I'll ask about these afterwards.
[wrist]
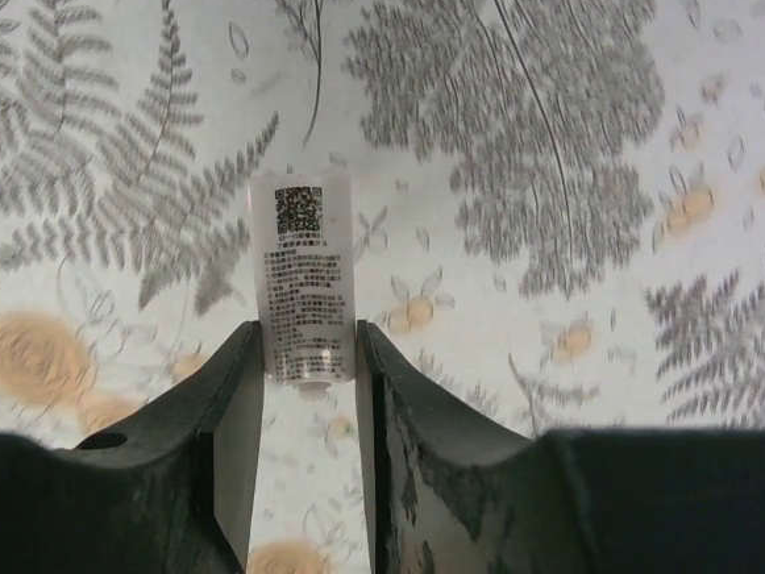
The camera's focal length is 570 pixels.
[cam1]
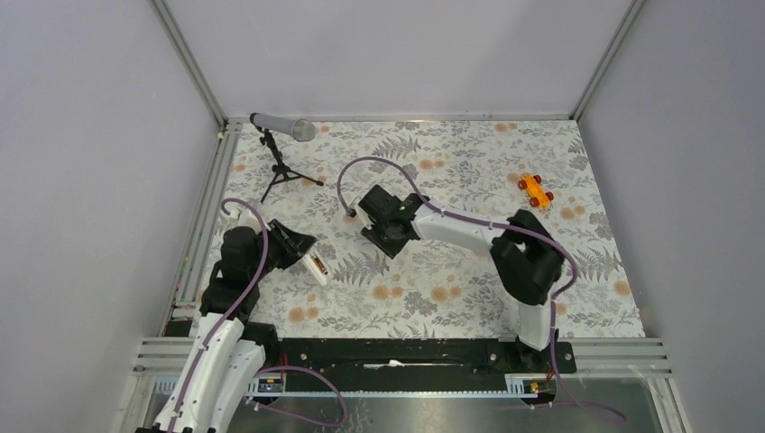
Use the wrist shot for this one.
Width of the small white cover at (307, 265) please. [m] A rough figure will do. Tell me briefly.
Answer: The small white cover at (307, 265) has a width of 0.02 metres.
